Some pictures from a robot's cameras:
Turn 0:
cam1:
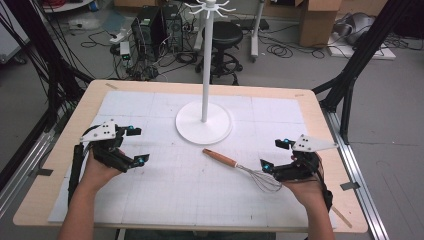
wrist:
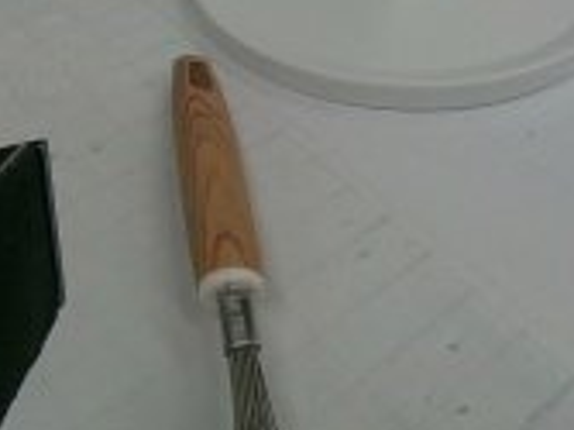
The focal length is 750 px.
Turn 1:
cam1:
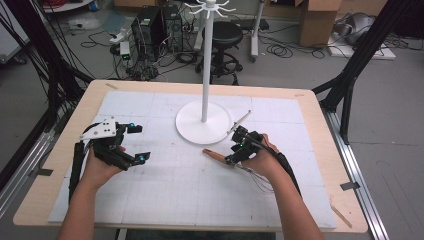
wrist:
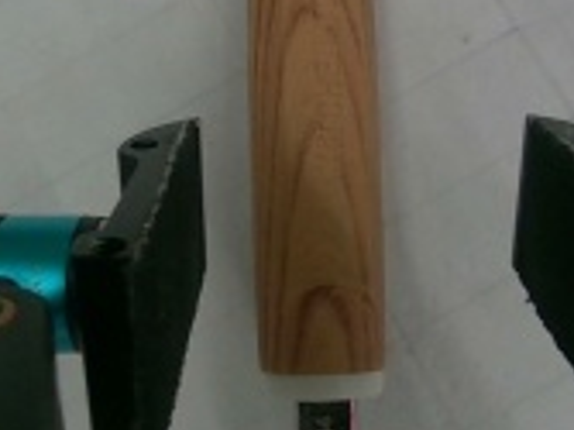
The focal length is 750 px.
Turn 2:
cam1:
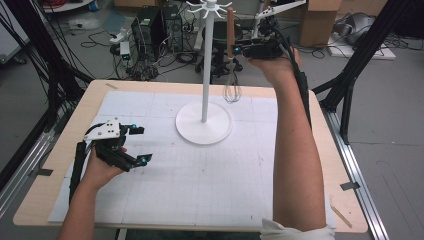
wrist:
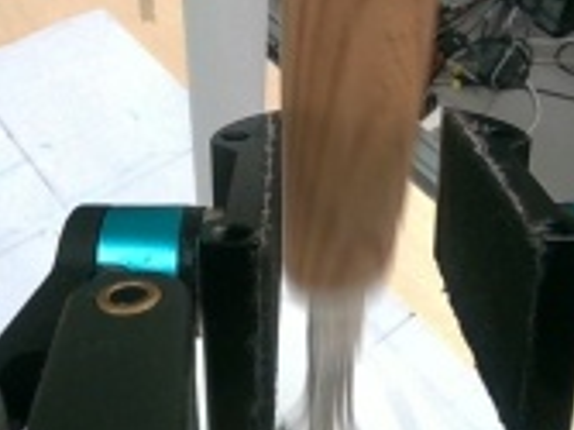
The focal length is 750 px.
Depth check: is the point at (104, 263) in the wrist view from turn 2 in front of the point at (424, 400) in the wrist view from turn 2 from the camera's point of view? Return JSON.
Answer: {"estimate": true}
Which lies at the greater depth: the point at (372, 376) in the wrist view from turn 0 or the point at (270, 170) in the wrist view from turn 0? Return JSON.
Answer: {"estimate": "point at (270, 170) in the wrist view from turn 0"}
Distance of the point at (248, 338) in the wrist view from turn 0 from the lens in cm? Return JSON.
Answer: {"estimate_cm": 20.8}
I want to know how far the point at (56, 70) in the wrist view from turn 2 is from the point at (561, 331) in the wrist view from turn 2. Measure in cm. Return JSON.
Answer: {"estimate_cm": 57.3}
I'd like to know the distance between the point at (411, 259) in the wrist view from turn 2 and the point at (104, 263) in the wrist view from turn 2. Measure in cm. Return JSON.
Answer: {"estimate_cm": 42.3}
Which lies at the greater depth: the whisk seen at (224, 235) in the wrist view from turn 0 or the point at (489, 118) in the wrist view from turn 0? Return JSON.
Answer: {"estimate": "point at (489, 118) in the wrist view from turn 0"}
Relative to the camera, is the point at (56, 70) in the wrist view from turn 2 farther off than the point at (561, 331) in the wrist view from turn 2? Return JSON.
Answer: {"estimate": true}
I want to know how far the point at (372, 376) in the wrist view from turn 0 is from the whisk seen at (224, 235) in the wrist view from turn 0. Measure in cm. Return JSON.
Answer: {"estimate_cm": 5.9}
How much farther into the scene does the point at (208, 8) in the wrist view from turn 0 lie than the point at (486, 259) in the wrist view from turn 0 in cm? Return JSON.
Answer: {"estimate_cm": 8.1}
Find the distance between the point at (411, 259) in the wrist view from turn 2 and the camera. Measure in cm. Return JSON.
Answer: {"estimate_cm": 49.2}
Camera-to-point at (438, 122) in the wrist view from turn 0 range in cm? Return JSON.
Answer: {"estimate_cm": 28.4}
